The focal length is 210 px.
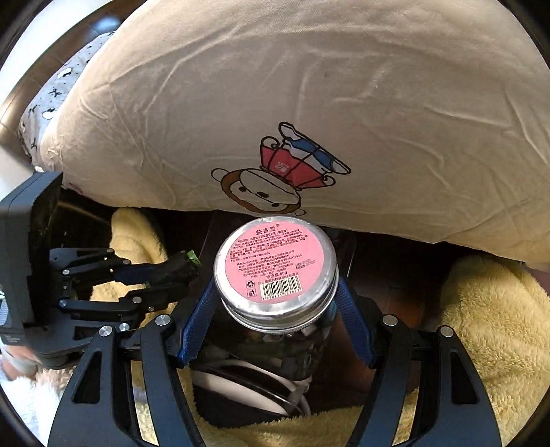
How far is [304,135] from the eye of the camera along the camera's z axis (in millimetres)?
104

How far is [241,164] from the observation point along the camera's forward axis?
143mm

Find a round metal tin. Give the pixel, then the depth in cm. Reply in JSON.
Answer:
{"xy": [275, 272], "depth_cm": 9.9}

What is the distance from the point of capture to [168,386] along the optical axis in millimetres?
43

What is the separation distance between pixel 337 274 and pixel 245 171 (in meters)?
0.096

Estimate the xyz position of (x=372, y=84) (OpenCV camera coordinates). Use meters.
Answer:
(0.039, -0.056, 0.064)

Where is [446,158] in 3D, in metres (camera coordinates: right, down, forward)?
(0.086, -0.033, 0.075)

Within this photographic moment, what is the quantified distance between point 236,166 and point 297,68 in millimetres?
90

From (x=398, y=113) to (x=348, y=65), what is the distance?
0.030 m

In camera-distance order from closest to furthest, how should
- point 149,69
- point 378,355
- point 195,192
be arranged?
point 378,355 → point 149,69 → point 195,192

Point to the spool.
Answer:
(179, 266)

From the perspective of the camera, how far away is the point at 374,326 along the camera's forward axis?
0.072 m

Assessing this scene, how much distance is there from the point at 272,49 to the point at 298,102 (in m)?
0.029

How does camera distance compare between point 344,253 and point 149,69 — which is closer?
point 149,69

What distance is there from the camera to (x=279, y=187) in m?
0.161

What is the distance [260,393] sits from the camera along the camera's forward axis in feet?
0.757

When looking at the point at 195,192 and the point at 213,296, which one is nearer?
the point at 213,296

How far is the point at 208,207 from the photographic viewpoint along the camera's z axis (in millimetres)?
235

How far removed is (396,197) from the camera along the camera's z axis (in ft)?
0.400
